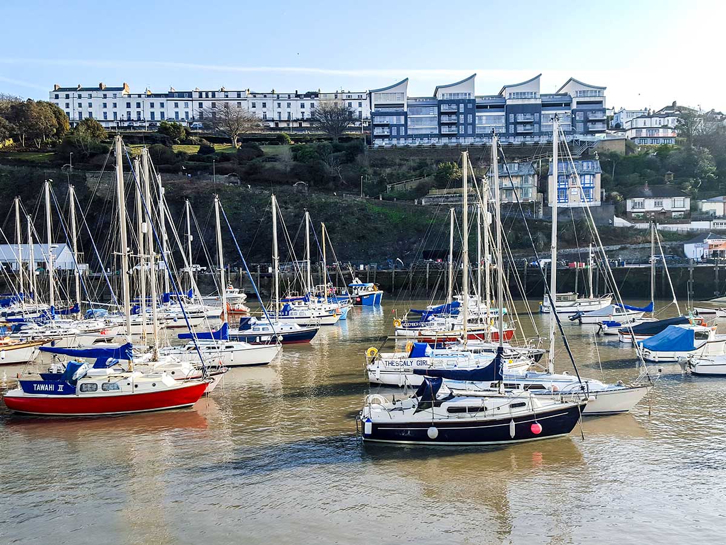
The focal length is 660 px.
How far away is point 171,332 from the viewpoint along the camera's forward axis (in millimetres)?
41594

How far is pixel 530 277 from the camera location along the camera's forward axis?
5938 cm

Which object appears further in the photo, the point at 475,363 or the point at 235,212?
the point at 235,212

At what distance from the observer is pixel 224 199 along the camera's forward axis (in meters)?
79.6

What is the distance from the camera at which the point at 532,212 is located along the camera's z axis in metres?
74.1

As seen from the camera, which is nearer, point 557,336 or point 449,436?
point 449,436

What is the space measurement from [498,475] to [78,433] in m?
12.5

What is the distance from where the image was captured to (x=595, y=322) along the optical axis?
42.2 meters

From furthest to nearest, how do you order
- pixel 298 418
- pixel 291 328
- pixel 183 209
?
pixel 183 209
pixel 291 328
pixel 298 418

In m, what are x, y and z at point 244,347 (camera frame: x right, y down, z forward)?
(-5.23, 3.29, 29.23)

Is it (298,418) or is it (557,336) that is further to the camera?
(557,336)

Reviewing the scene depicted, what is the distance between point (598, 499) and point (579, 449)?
3025mm

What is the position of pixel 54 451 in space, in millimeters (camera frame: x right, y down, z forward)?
(-8562, 4956, 18422)

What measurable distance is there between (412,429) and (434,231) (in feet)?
183

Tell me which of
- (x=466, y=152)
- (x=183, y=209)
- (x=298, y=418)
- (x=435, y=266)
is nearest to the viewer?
(x=298, y=418)

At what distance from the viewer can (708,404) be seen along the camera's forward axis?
22.3m

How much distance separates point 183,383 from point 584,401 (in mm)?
12555

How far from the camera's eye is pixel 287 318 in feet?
135

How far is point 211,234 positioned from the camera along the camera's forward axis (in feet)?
246

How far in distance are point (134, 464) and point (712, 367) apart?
21581mm

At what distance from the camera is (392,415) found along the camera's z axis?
1783 cm

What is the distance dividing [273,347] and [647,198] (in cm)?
5826

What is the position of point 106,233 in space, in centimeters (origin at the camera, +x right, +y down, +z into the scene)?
(-2843, -432, 7356)
